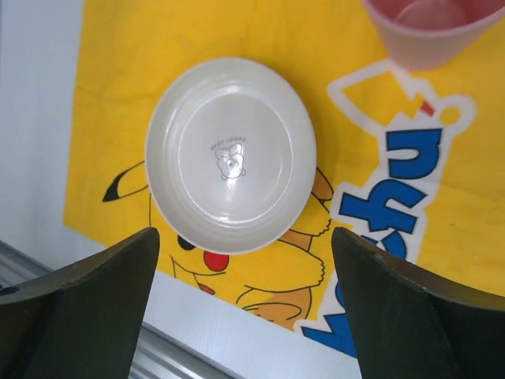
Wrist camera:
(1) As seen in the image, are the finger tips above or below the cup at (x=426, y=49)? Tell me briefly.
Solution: The finger tips appear below the cup at (x=426, y=49) in the image.
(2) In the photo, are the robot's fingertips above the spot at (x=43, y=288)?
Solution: Yes.
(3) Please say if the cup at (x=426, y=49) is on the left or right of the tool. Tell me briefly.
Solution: The cup at (x=426, y=49) is positioned to the gripper's right.
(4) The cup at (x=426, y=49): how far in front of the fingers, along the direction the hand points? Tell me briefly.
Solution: The axial distance from the jaws to the cup at (x=426, y=49) is 0.094 m.
